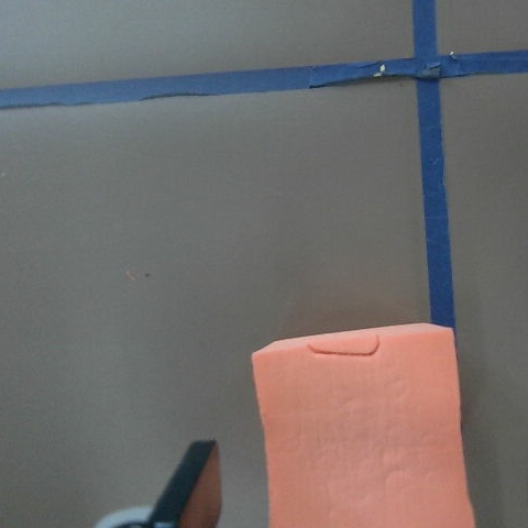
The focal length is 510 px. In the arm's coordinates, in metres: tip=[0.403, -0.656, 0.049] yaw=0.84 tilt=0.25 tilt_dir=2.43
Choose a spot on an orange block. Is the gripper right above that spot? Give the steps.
Orange block: at (361, 406)
Where the gripper would land: (371, 449)
Error right in the picture ≈ -0.003 m
Error up in the picture ≈ 0.015 m
Picture right, in the arm's axes = (cos(yaw), sin(yaw)) = (cos(0.84), sin(0.84)) = (0.667, 0.745)
Picture up, in the arm's axes = (-sin(yaw), cos(yaw)) = (-0.745, 0.667)
Move = error right × picture right + error up × picture up = -0.003 × (0.667, 0.745) + 0.015 × (-0.745, 0.667) = (-0.013, 0.008) m
Target = tip + move = (0.403, -0.656) + (-0.013, 0.008) = (0.390, -0.648) m
Distance to move = √((-0.013)² + 0.008²) = 0.015 m
Lined up (within 0.02 m)? 0.015 < 0.02, so yes
